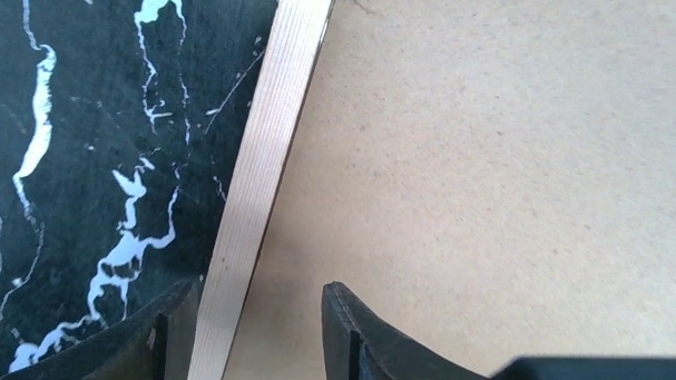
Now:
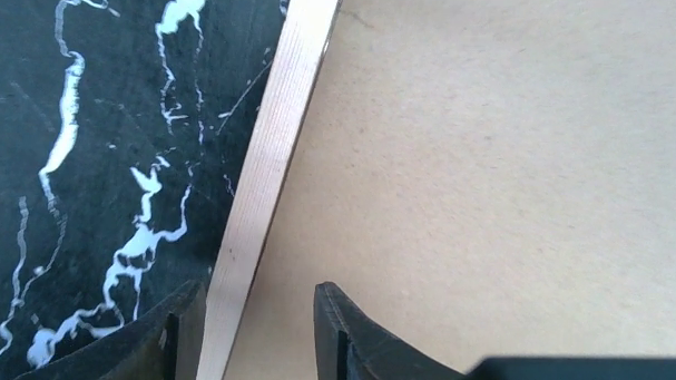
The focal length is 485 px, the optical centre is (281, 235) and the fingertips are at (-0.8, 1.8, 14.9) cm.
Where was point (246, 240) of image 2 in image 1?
[239, 248]
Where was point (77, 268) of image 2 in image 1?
[58, 278]
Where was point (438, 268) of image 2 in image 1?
[445, 272]
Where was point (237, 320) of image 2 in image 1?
[232, 331]
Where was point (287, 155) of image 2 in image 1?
[283, 156]
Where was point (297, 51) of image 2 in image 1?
[292, 41]
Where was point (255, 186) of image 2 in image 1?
[248, 190]
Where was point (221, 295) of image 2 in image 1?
[214, 306]
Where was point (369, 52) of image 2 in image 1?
[370, 41]
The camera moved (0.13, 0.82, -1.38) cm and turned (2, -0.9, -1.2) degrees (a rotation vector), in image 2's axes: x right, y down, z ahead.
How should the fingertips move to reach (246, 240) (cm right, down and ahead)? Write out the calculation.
In image 1: (239, 248)
Lens distortion: small
With the camera's turn undone = (239, 248) rotated by (-2, 0.9, 1.2) degrees = (246, 264)
Disparity in y = 264 − 240 = 24 px
Pixels from centre = 264 − 235 = 29 px
Depth = (focal length × move down − pixels from centre × move ahead) / disparity = (485 × 0.82 − 29 × (-1.38)) / 24 = (397.7 − (-40.02)) / 24 = 437.72 / 24 = 18.2 cm
Right of the camera = (x − centre x) × depth / focal length = (246 − 281) × 18.2 / 485 = -1.3 cm
Down from the camera = (y − centre y) × depth / focal length = (240 − 235) × 18.2 / 485 = 0.2 cm
From the fingertips = (right, down, depth) − fingertips = (-1.3, 0.2, 18.2) − (-0.8, 1.8, 14.9) = (-0.5, -1.6, 3.3) cm
Would closing now pinch that exact spot? no
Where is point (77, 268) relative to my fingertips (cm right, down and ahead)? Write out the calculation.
In image 1: (58, 278)
Lens distortion: small
With the camera's turn undone = (58, 278) rotated by (-2, 0.9, 1.2) degrees = (65, 290)
Disparity in y = 290 − 268 = 22 px
Pixels from centre = 290 − 235 = 55 px
Depth = (focal length × move down − pixels from centre × move ahead) / disparity = (485 × 0.82 − 55 × (-1.38)) / 22 = (397.7 − (-75.9)) / 22 = 473.6 / 22 = 21.5 cm
Right of the camera = (x − centre x) × depth / focal length = (77 − 281) × 21.5 / 485 = -9.0 cm
Down from the camera = (y − centre y) × depth / focal length = (268 − 235) × 21.5 / 485 = 1.5 cm
From the fingertips = (right, down, depth) − fingertips = (-9.0, 1.5, 21.5) − (-0.8, 1.8, 14.9) = (-8.2, -0.3, 6.6) cm
Would closing now pinch that exact spot? no
